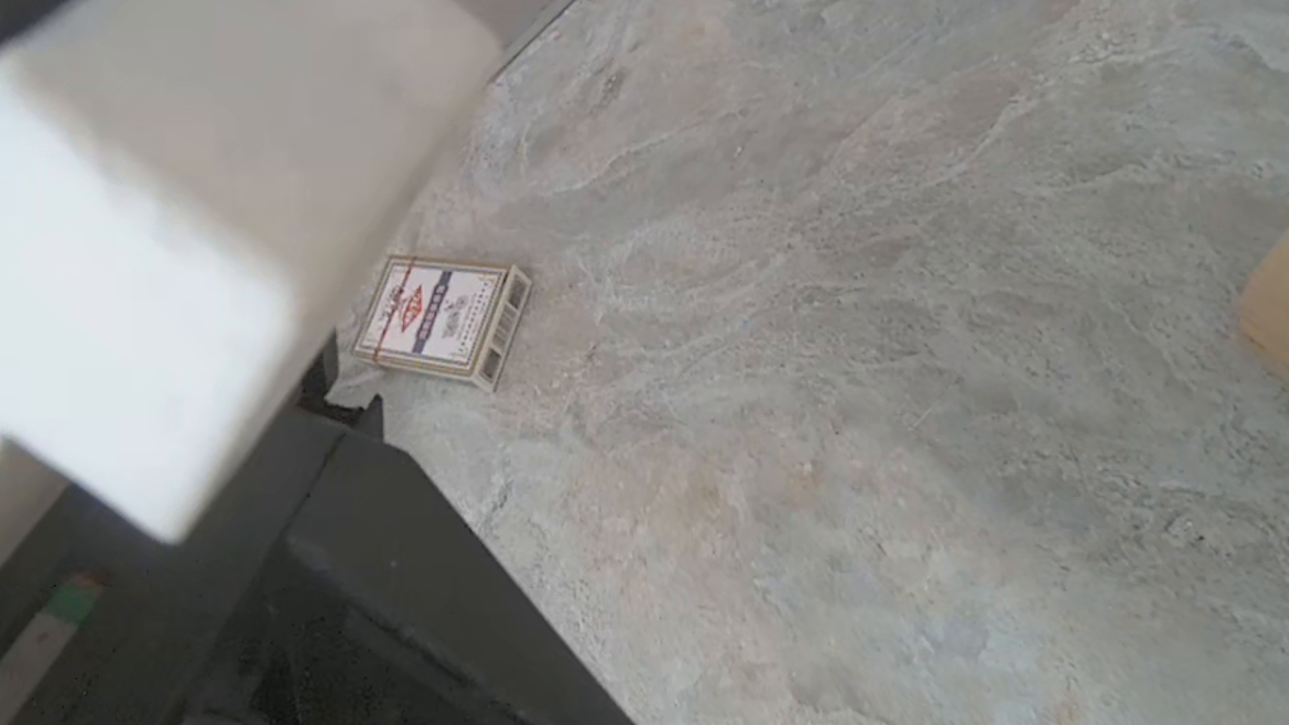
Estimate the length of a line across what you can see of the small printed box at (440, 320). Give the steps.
True size ≈ 5.9 cm
Edge pixels: (430, 373), (453, 261)
Size in pixels = √((453 − 430)² + (373 − 261)²) = 114 px
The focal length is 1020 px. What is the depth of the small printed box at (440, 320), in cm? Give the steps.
Distance = focal length × true size / size in pixels = 1020 × 5.9 / 114 = 52.8 cm
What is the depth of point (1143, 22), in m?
0.416
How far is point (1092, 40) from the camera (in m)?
0.425
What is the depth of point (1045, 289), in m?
0.392
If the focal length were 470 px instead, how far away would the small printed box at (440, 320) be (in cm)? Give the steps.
Distance = focal length × true size / size in pixels = 470 × 5.9 / 114 = 24.3 cm
